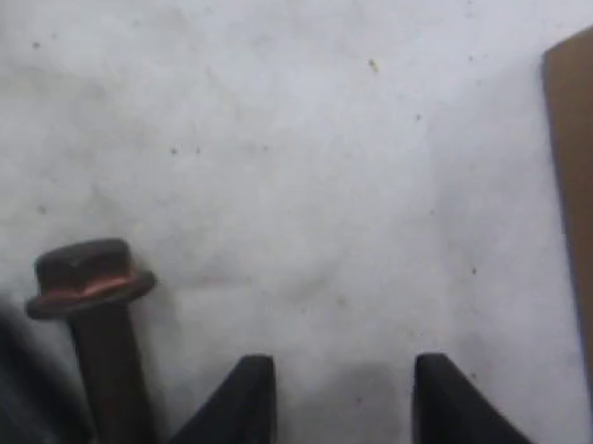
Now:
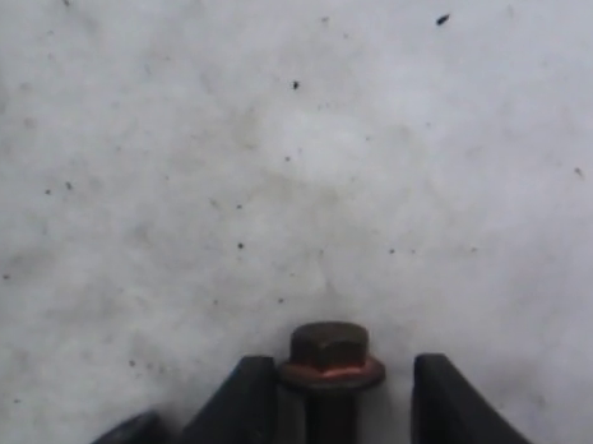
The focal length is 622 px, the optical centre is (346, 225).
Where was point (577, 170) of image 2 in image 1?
[371, 62]
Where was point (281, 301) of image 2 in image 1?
[43, 210]
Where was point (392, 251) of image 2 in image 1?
[173, 152]
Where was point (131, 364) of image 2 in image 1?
out of view
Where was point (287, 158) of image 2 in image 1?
[37, 45]
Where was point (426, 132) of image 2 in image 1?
[204, 17]
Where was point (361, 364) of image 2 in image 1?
[126, 275]
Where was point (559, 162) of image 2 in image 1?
[352, 53]
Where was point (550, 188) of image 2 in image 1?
[344, 81]
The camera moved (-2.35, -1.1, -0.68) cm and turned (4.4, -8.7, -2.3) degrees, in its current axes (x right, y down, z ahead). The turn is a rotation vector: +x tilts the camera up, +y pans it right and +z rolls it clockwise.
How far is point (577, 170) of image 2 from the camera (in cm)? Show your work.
In image 1: (371, 62)
Lens distortion: small
Without the rotation = (371, 62) rotated by (-4.4, 8.7, 2.3) degrees = (471, 113)
Disparity in x = 471 - 577 = -106 px
Pixels from centre = 471 - 346 = 125 px
Depth = (focal length * move right - pixels from centre * move ahead) / disparity = (622 * (-2.35) - 125 * (-0.68)) / (-106) = (-1461.7 - (-85)) / (-106) = -1376.7 / (-106) = 13.0 cm
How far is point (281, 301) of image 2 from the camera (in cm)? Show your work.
In image 1: (43, 210)
Lens distortion: small
Without the rotation = (43, 210) rotated by (-4.4, 8.7, 2.3) degrees = (152, 248)
Disparity in x = 152 - 281 = -129 px
Pixels from centre = 152 - 346 = -194 px
Depth = (focal length * move right - pixels from centre * move ahead) / disparity = (622 * (-2.35) - (-194) * (-0.68)) / (-129) = (-1461.7 - 131.92) / (-129) = -1593.62 / (-129) = 12.4 cm
